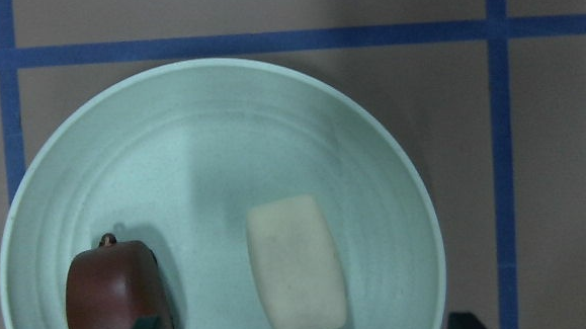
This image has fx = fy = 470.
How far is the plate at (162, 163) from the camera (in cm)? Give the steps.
True span ≈ 19.0 cm
Edges: (5, 228), (438, 228)
Apparent span = 438 − 5 = 433 px
Depth = focal length × true span ÷ apparent span = 470 × 19.0 ÷ 433 = 20.6 cm
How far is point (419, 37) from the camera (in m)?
0.227
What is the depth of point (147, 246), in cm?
22.9
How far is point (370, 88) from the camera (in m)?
0.228
